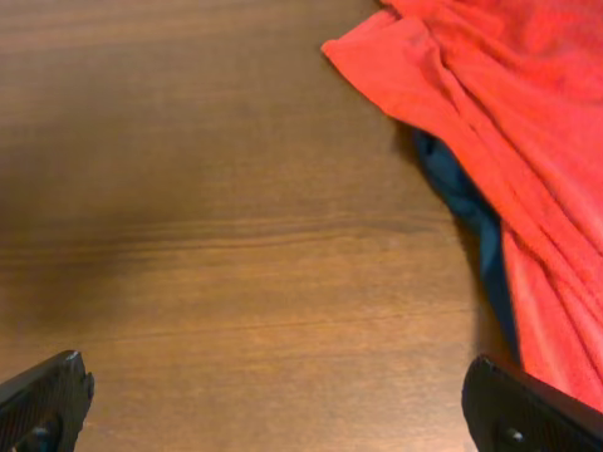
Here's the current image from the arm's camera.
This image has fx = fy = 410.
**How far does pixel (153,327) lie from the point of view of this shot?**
Close to 335 mm.

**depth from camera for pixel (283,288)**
Close to 352 mm.

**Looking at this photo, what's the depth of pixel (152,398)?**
Maybe 313 mm.

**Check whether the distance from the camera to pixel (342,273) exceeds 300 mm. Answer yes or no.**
yes

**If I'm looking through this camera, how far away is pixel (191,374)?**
Depth: 321 mm.

